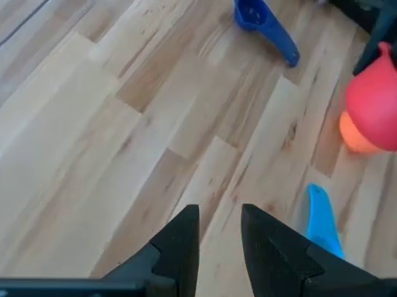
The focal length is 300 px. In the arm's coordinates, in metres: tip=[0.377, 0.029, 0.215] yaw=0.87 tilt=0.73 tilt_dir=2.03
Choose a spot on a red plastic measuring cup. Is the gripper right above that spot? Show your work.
Red plastic measuring cup: at (393, 103)
Where the gripper would land: (136, 247)
Error right in the picture ≈ 0.154 m
Error up in the picture ≈ 0.095 m
Picture right, in the arm's axes = (cos(yaw), sin(yaw)) = (cos(0.87), sin(0.87)) = (0.645, 0.764)
Picture up, in the arm's axes = (-sin(yaw), cos(yaw)) = (-0.764, 0.645)
Move = error right * picture right + error up * picture up = 0.154 * (0.645, 0.764) + 0.095 * (-0.764, 0.645) = (0.027, 0.179) m
Goal = tip + move = (0.377, 0.029) + (0.027, 0.179) = (0.404, 0.208) m
Distance to move = sqrt(0.027^2 + 0.179^2) = 0.181 m
Lined up (within 0.02 m)? 0.181 >= 0.02, so no
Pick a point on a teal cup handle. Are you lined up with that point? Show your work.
Teal cup handle: at (322, 221)
Where the gripper would land: (136, 247)
Error right in the picture ≈ 0.224 m
Error up in the picture ≈ 0.032 m
Picture right, in the arm's axes = (cos(yaw), sin(yaw)) = (cos(0.87), sin(0.87)) = (0.645, 0.764)
Picture up, in the arm's axes = (-sin(yaw), cos(yaw)) = (-0.764, 0.645)
Move = error right * picture right + error up * picture up = 0.224 * (0.645, 0.764) + 0.032 * (-0.764, 0.645) = (0.120, 0.192) m
Goal = tip + move = (0.377, 0.029) + (0.120, 0.192) = (0.497, 0.221) m
Distance to move = sqrt(0.120^2 + 0.192^2) = 0.226 m
Lined up (within 0.02 m)? 0.226 >= 0.02, so no
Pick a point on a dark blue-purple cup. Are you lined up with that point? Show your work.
Dark blue-purple cup: at (262, 25)
Where the gripper would land: (136, 247)
Error right in the picture ≈ 0.157 m
Error up in the picture ≈ 0.307 m
Picture right, in the arm's axes = (cos(yaw), sin(yaw)) = (cos(0.87), sin(0.87)) = (0.645, 0.764)
Picture up, in the arm's axes = (-sin(yaw), cos(yaw)) = (-0.764, 0.645)
Move = error right * picture right + error up * picture up = 0.157 * (0.645, 0.764) + 0.307 * (-0.764, 0.645) = (-0.133, 0.318) m
Goal = tip + move = (0.377, 0.029) + (-0.133, 0.318) = (0.244, 0.347) m
Distance to move = sqrt((-0.133)^2 + 0.318^2) = 0.345 m
Lined up (within 0.02 m)? 0.345 >= 0.02, so no
